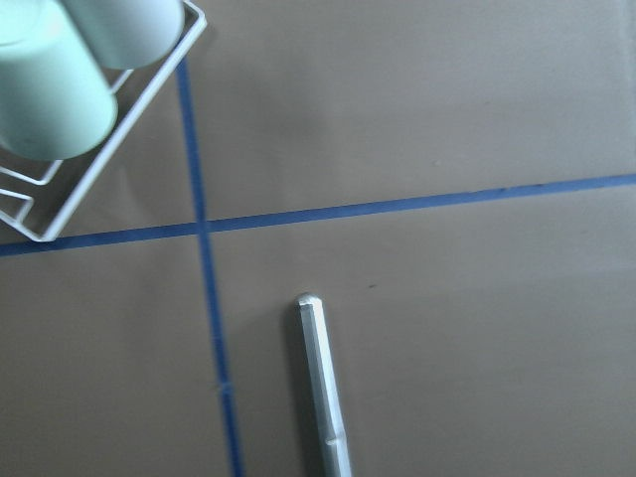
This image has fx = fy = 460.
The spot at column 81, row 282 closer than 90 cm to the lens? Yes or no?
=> Yes.
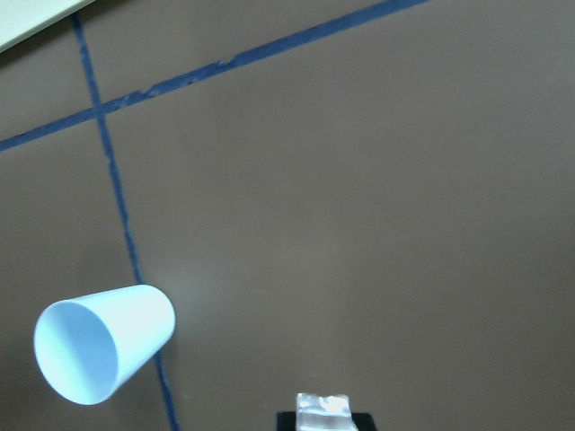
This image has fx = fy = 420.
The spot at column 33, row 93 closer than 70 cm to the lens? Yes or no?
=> Yes.
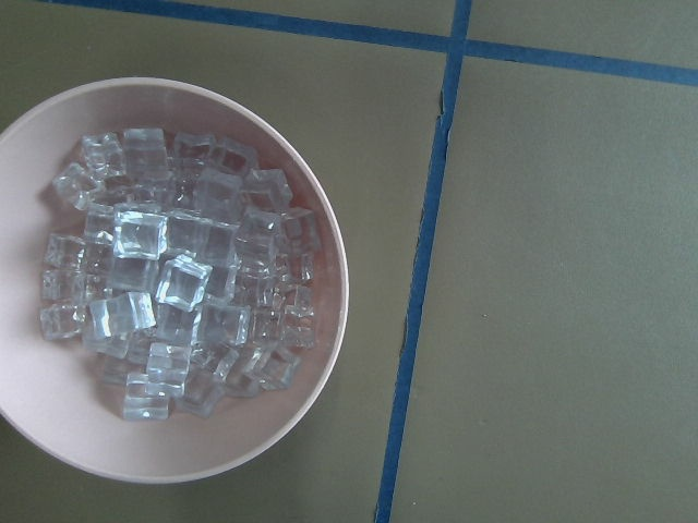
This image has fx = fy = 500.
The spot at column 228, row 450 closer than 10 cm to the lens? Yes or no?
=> No.
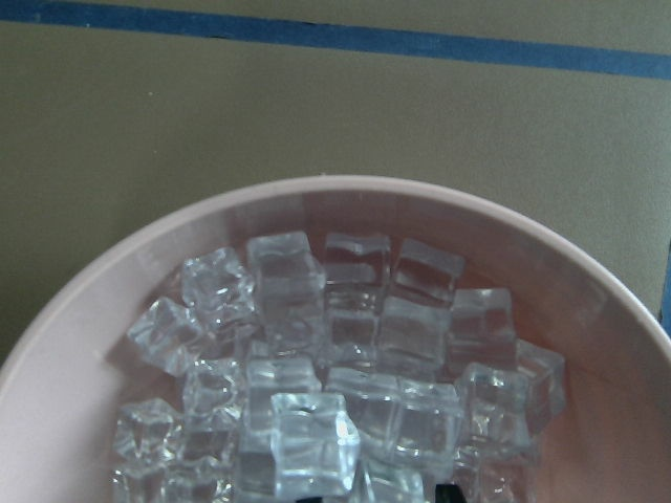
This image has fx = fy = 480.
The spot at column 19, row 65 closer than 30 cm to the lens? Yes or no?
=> Yes.
